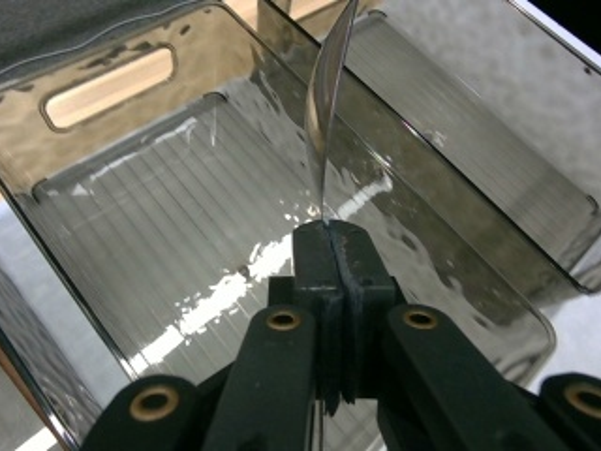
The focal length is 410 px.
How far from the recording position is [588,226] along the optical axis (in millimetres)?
303

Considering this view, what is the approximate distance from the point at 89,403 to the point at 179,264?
0.087m

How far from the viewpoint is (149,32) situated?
0.228 m

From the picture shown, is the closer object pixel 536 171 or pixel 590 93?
pixel 590 93

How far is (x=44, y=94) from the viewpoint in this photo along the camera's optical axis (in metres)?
0.213

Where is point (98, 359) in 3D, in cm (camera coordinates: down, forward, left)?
(7.3, 21.7, 10.9)

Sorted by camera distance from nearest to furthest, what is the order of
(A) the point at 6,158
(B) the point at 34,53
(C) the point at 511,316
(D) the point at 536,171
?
(A) the point at 6,158 → (C) the point at 511,316 → (D) the point at 536,171 → (B) the point at 34,53

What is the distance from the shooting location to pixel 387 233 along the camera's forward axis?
10.85 inches

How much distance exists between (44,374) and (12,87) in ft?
0.458

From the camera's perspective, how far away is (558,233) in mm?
306

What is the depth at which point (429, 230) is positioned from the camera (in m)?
0.216

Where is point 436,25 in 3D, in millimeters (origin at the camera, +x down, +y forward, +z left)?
(-169, 344, -114)

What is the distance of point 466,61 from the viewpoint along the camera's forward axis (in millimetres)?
342

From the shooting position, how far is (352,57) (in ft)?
1.153

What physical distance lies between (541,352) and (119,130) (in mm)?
313

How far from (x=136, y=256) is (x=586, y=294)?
24.3 centimetres

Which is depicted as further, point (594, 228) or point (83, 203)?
point (594, 228)

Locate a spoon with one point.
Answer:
[325, 113]
